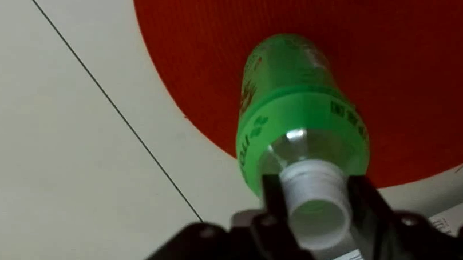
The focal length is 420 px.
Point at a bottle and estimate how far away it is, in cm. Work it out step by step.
Pixel: (302, 133)
Endpoints: (242, 175), (354, 110)
Size in pixels = √((354 − 242)² + (175 − 110)²) = 129 px
True size ≈ 6.0 cm
Depth = focal length × true size / size in pixels = 420 × 6.0 / 129 = 19.5 cm
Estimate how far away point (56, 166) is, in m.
0.400
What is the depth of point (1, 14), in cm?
33.0
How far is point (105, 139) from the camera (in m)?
0.385
